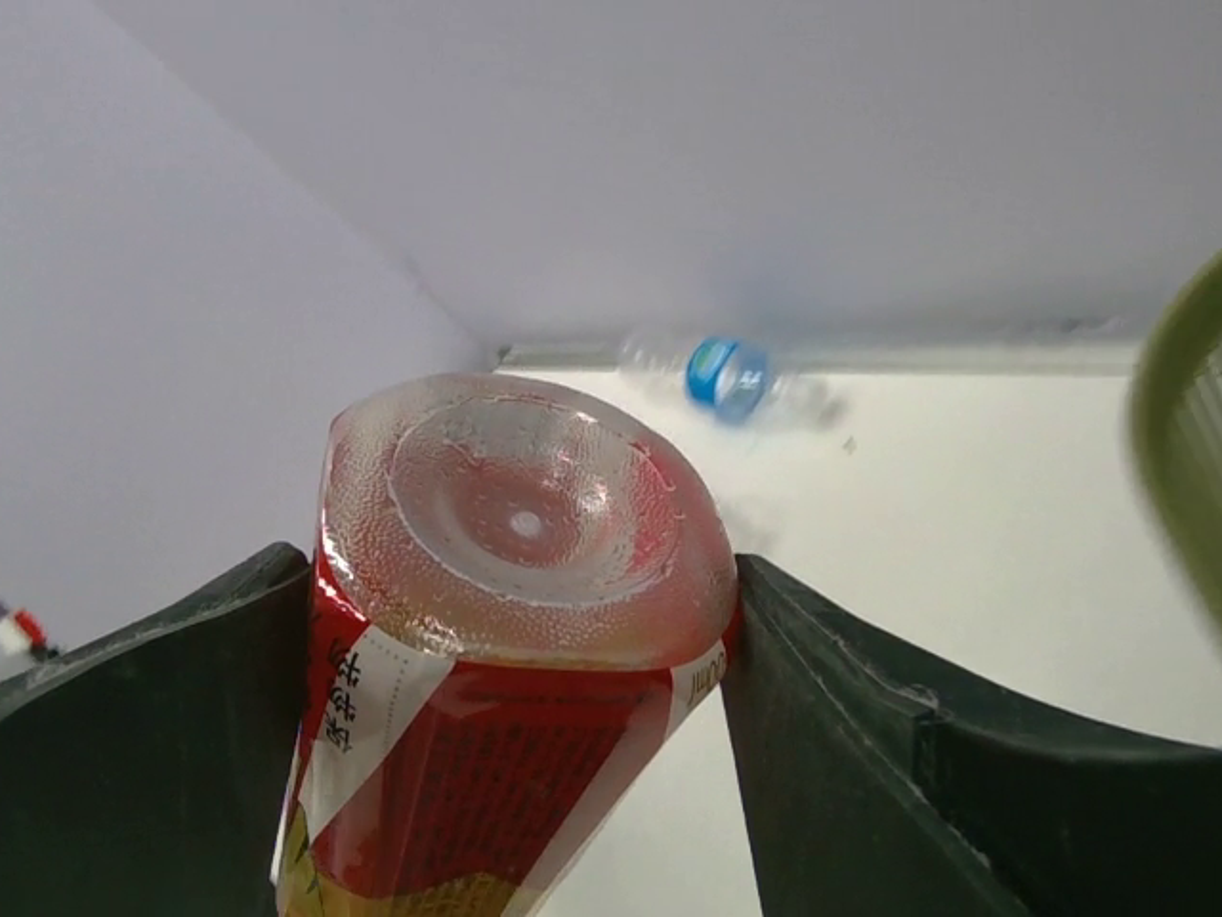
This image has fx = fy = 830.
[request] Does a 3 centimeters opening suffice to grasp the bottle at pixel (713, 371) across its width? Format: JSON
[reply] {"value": false}
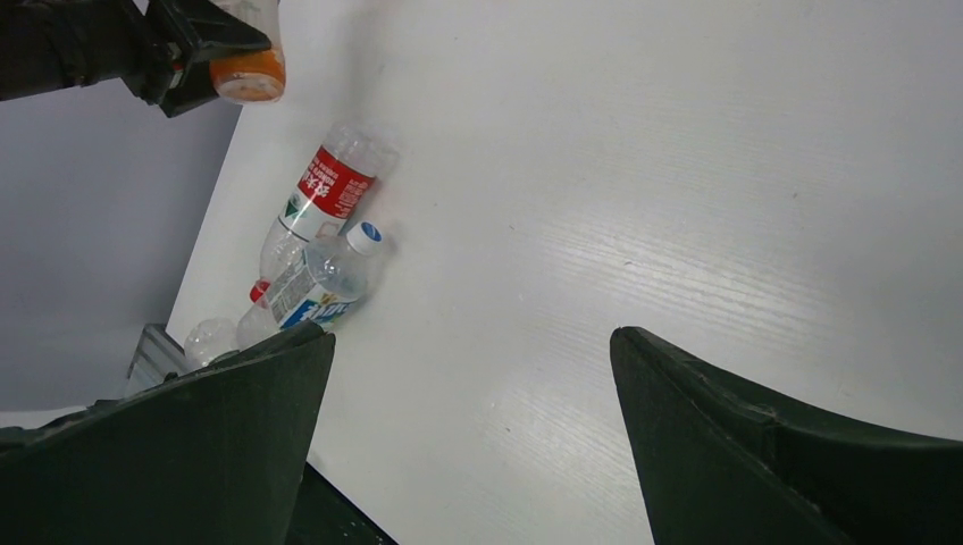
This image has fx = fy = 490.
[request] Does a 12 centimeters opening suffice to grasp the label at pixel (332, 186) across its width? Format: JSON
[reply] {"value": true}
